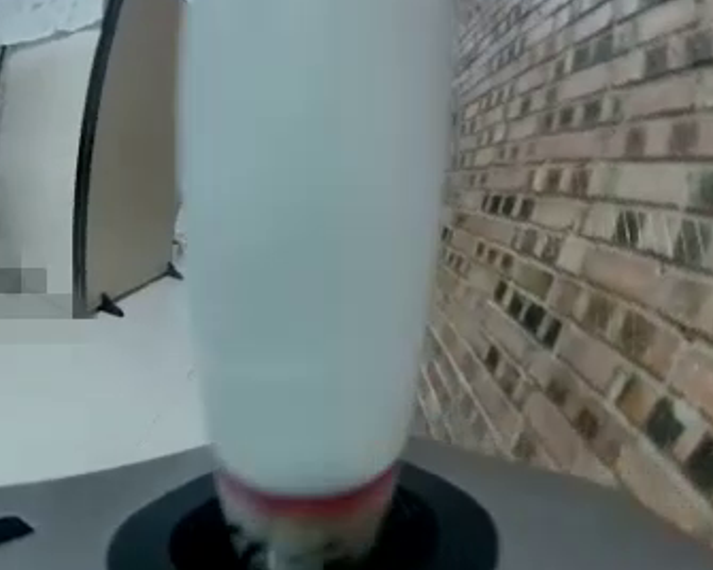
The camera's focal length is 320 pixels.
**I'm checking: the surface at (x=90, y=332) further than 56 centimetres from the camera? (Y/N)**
Y

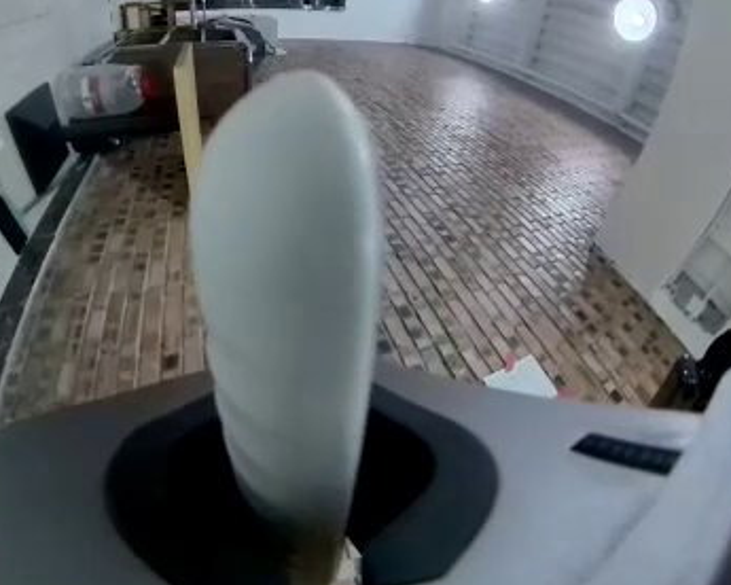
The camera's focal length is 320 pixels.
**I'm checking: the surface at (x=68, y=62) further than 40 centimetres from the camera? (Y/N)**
Y

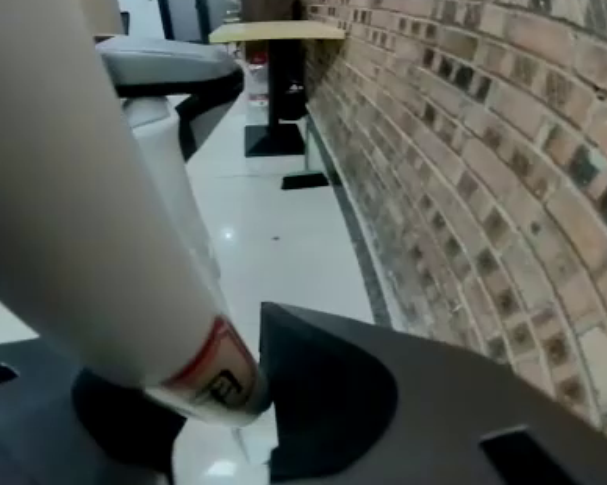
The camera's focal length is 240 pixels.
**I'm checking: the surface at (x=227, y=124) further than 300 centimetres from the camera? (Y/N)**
N

